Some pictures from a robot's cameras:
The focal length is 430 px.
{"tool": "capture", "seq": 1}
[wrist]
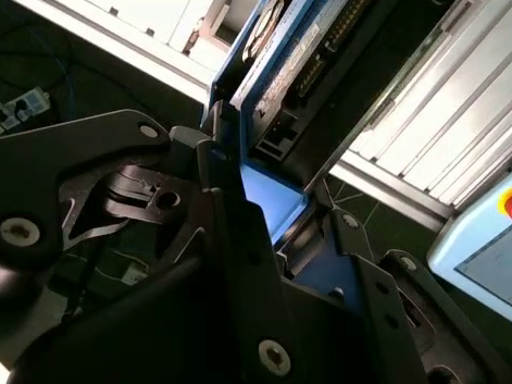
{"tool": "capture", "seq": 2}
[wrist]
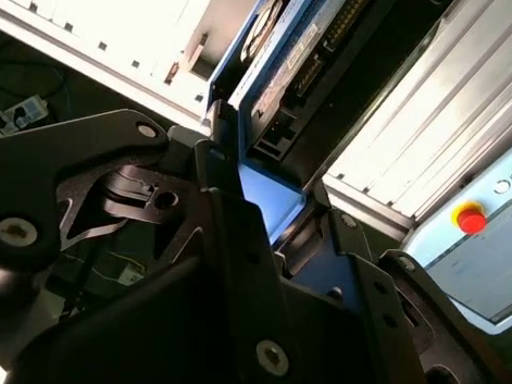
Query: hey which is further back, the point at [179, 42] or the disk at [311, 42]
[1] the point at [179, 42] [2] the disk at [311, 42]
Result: 1
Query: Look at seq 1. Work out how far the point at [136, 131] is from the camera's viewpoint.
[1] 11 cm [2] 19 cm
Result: 1
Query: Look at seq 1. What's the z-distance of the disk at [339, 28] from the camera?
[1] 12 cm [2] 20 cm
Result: 1
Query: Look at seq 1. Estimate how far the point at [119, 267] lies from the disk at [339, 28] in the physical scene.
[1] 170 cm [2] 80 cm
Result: 1
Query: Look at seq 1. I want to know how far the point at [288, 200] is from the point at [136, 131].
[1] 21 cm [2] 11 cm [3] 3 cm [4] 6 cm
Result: 4
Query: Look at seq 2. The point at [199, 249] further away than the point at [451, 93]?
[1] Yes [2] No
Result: 2
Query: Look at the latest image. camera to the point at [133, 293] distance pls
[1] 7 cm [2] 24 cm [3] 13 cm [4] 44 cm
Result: 1
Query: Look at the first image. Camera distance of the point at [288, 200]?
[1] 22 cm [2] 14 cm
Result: 2
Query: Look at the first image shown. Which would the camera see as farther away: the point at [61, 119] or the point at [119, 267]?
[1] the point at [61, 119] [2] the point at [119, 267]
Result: 2
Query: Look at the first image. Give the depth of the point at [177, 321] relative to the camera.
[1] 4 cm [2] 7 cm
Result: 2
